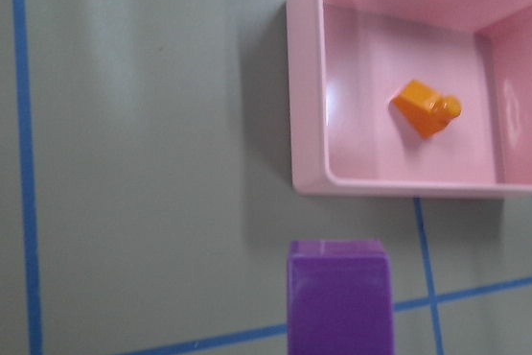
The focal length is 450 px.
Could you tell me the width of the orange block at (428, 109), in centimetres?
4.5 centimetres
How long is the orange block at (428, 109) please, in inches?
2.6 inches
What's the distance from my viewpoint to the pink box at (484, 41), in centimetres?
60.6 centimetres
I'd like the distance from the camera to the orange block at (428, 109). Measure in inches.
19.8 inches
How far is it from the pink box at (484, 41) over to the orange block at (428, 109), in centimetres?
18.7 centimetres
